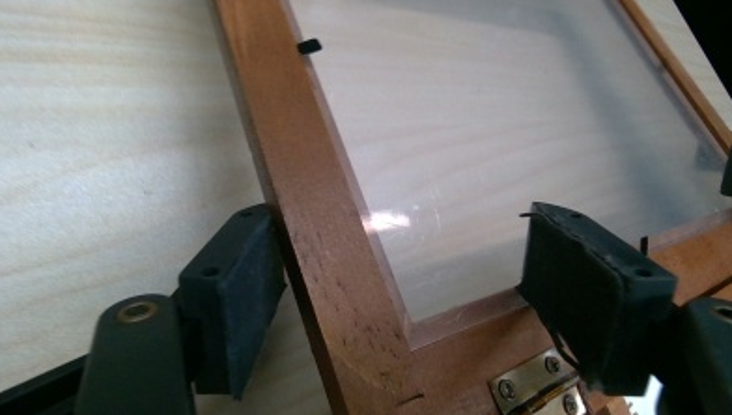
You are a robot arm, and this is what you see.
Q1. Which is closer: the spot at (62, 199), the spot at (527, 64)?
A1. the spot at (62, 199)

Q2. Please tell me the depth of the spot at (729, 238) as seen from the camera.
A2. approx. 157 mm

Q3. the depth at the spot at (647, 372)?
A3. approx. 67 mm

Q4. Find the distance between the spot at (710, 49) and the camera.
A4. approx. 498 mm

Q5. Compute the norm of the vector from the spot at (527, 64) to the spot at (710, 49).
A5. approx. 441 mm

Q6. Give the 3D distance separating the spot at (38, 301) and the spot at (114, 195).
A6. approx. 31 mm

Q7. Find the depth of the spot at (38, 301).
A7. approx. 93 mm

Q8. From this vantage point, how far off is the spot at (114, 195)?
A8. approx. 109 mm

